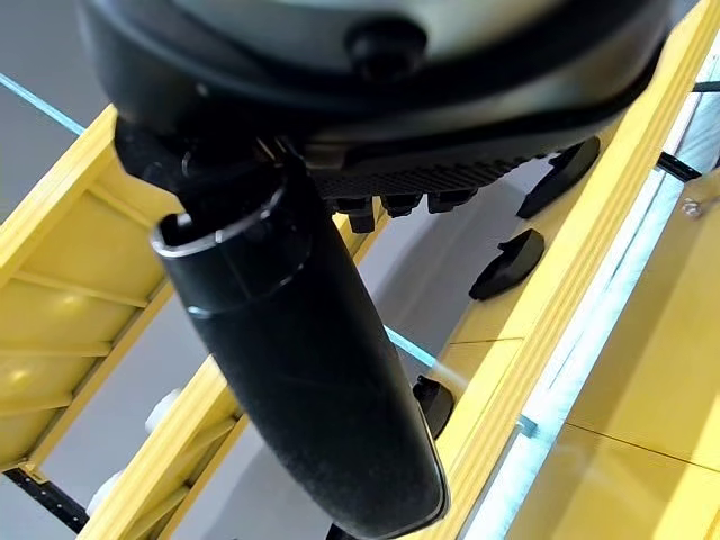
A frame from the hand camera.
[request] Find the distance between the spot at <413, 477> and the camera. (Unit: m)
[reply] 0.073 m.
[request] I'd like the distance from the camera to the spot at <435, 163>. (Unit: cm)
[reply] 6.1 cm.
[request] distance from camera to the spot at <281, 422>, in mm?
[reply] 61 mm.
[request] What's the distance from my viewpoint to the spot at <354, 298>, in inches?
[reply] 2.5 in.
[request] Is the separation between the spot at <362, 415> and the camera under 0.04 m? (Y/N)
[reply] N.
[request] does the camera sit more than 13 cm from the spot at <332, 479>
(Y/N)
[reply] N.
